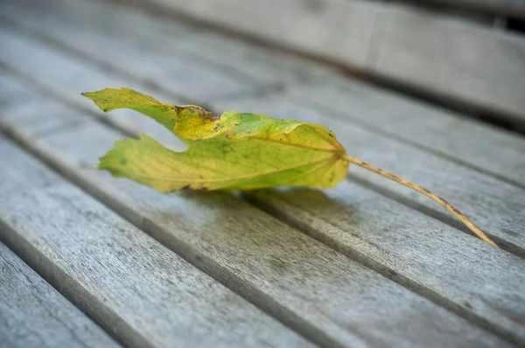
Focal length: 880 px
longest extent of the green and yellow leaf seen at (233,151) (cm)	16.7
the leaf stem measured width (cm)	0.2
